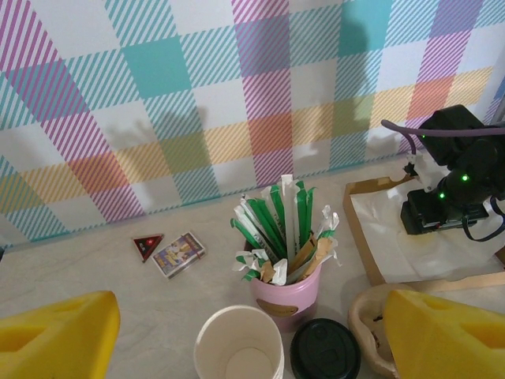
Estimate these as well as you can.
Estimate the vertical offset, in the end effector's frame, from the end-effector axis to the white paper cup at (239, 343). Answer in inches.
down by 11 inches

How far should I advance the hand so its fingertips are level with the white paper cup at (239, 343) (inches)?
8 inches

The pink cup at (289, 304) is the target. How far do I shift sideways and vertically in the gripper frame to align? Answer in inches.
right by 2 inches; down by 9 inches

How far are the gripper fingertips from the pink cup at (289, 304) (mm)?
334 millimetres

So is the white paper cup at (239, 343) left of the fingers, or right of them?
left

